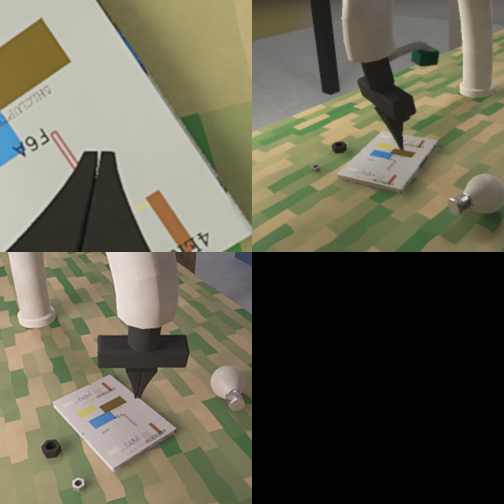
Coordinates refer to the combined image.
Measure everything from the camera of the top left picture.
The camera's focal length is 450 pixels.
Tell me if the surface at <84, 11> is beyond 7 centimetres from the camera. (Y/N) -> Y
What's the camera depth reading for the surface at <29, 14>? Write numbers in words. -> Eighteen centimetres
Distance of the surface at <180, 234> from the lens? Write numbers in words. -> Nineteen centimetres
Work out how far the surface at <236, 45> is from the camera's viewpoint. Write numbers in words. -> Nineteen centimetres
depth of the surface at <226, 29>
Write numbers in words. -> Nineteen centimetres
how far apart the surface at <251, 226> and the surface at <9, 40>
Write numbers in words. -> Thirteen centimetres
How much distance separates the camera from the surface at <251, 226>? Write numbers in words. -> Twenty centimetres
